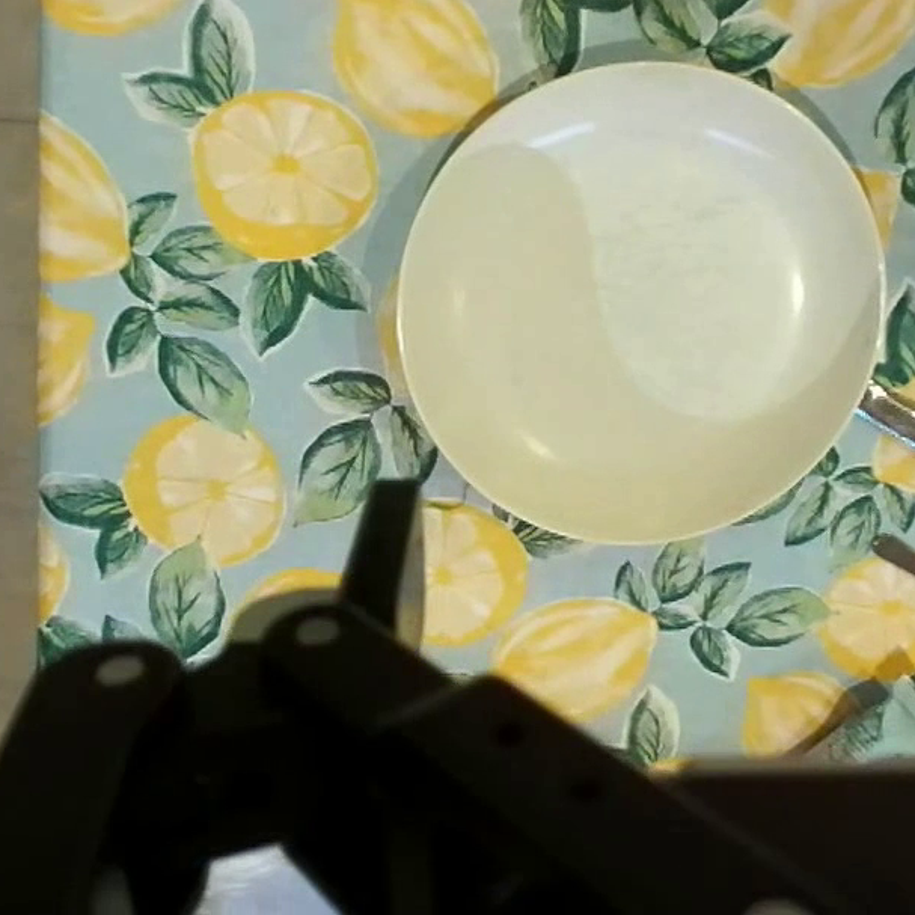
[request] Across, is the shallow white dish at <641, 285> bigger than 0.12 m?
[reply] yes
